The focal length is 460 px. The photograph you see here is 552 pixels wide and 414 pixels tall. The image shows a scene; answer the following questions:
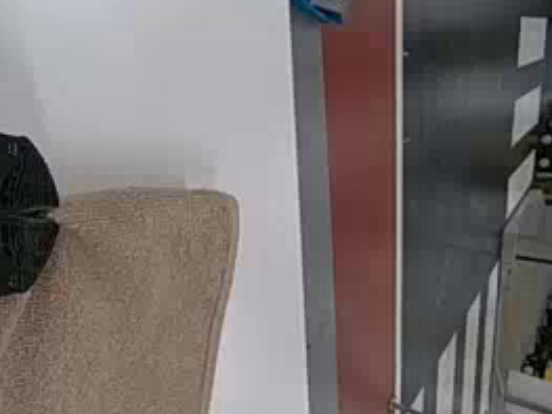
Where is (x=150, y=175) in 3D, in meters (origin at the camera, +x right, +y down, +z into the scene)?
(-0.079, -0.020, 0.276)

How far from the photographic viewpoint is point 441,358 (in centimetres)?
432.6

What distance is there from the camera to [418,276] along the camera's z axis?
3528 millimetres

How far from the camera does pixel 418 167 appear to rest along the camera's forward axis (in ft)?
10.812

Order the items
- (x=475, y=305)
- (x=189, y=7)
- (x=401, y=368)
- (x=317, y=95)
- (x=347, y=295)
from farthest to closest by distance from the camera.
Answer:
(x=475, y=305)
(x=401, y=368)
(x=347, y=295)
(x=317, y=95)
(x=189, y=7)

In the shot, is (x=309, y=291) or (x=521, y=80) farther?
(x=521, y=80)

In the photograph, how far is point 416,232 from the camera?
3399 mm

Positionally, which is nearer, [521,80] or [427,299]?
[427,299]

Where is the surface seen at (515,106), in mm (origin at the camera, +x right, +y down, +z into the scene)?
(2861, -1221, 5977)

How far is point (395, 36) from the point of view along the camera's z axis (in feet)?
8.979

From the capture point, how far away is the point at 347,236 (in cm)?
246.2

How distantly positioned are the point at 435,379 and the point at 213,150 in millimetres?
4436

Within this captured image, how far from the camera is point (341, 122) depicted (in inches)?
89.68

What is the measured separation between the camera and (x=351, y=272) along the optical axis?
2.554 m

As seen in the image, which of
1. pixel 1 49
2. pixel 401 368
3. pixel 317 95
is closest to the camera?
pixel 1 49

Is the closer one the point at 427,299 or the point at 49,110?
the point at 49,110

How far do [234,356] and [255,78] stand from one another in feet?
0.725

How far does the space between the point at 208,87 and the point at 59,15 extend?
0.113 meters

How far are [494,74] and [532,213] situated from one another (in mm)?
3498

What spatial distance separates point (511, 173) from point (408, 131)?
377.7 cm

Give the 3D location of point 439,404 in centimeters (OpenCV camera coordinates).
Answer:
(149.9, 183.9, 443.3)

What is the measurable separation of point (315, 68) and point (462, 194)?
2.793 metres

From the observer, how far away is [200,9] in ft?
0.963
